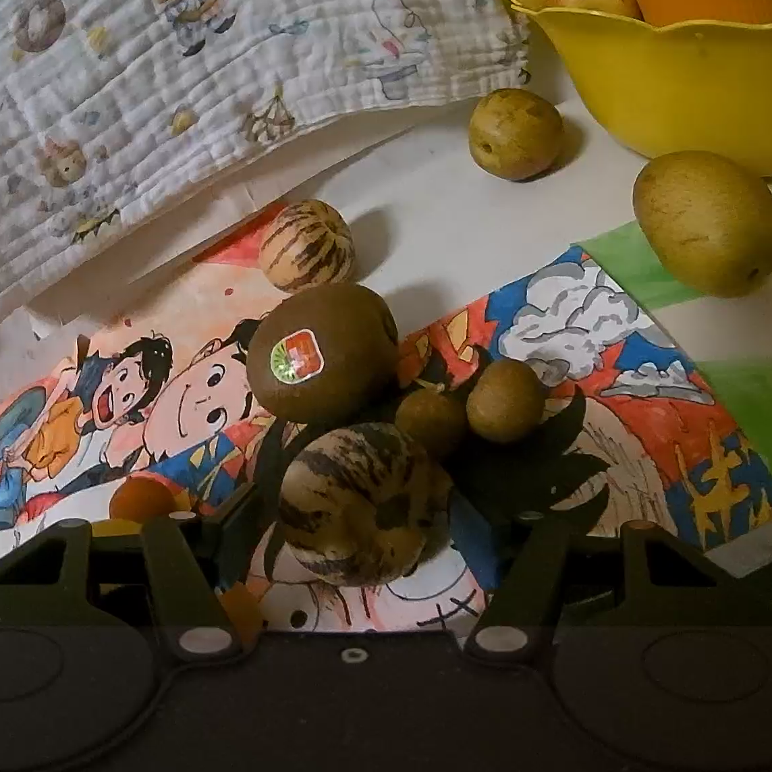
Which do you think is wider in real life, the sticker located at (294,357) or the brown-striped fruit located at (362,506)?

The brown-striped fruit.

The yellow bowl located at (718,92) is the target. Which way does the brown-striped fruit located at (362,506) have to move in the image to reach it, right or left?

Right.

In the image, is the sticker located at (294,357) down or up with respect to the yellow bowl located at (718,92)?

Down.

